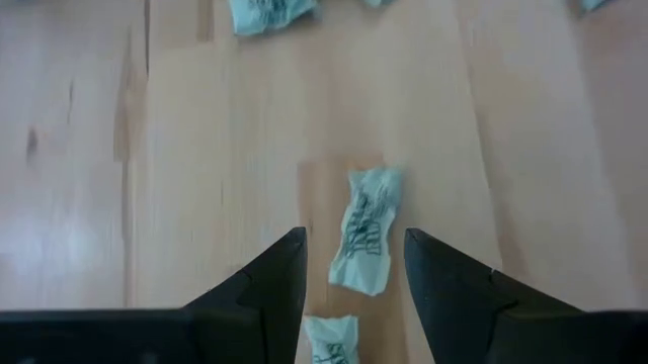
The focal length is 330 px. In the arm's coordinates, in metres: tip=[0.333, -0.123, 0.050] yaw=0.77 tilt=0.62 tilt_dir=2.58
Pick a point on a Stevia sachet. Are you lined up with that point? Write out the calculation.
Stevia sachet: pixel (365, 230)
Spot straight below the gripper: (363, 248)
Error right in the picture ≈ 0.001 m
Error up in the picture ≈ 0.009 m
Picture right, in the arm's axes = (cos(yaw), sin(yaw)) = (cos(0.77), sin(0.77)) = (0.718, 0.696)
Picture up, in the arm's axes = (-sin(yaw), cos(yaw)) = (-0.696, 0.718)
Move = error right × picture right + error up × picture up = 0.001 × (0.718, 0.696) + 0.009 × (-0.696, 0.718) = (-0.006, 0.007) m
New position = tip + move = (0.333, -0.123) + (-0.006, 0.007) = (0.327, -0.116) m
Distance to move = √((-0.006)² + 0.007²) = 0.009 m
Lined up (within 0.02 m)? 0.009 < 0.02, so yes
